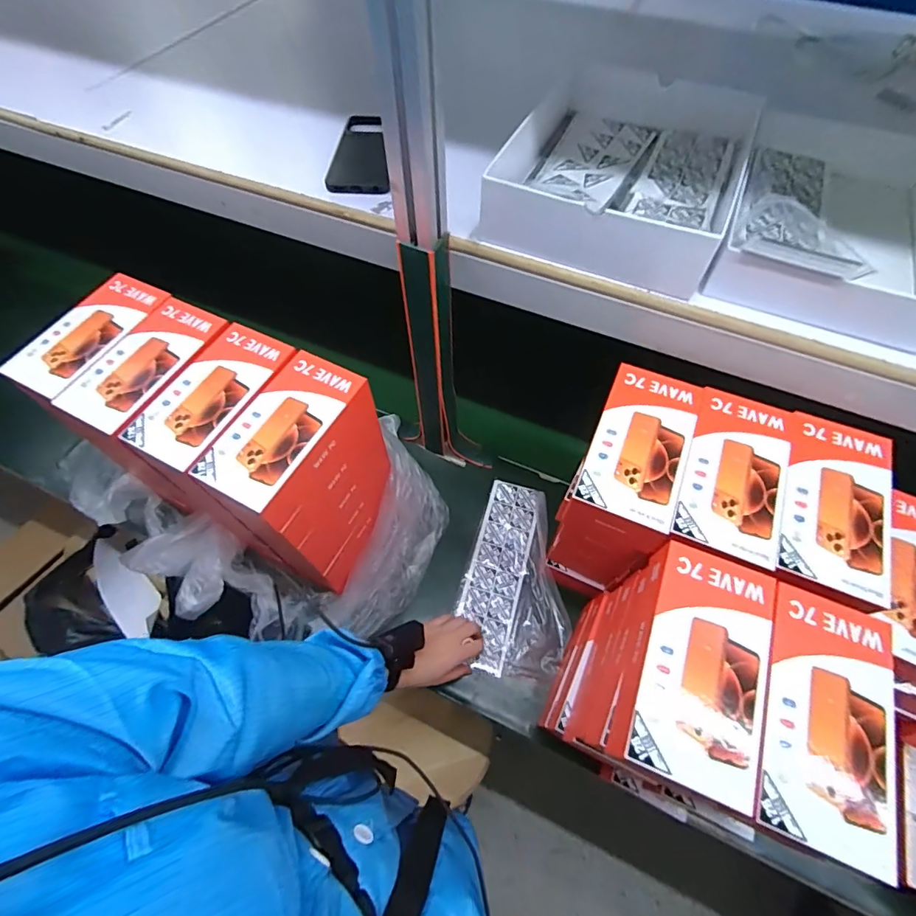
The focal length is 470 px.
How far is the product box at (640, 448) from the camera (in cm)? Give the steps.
Edges: (667, 376), (617, 517)
True size ≈ 15.7 cm
Size in pixels = sqrt((667 - 617)^2 + (517 - 376)^2) = 150 px
Depth = focal length * true size / size in pixels = 470 * 15.7 / 150 = 49.2 cm
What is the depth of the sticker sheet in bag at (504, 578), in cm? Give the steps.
Edges: (521, 485), (472, 667)
True size ≈ 30.1 cm
Size in pixels = sqrt((521 - 472)^2 + (667 - 485)^2) = 188 px
Depth = focal length * true size / size in pixels = 470 * 30.1 / 188 = 75.2 cm
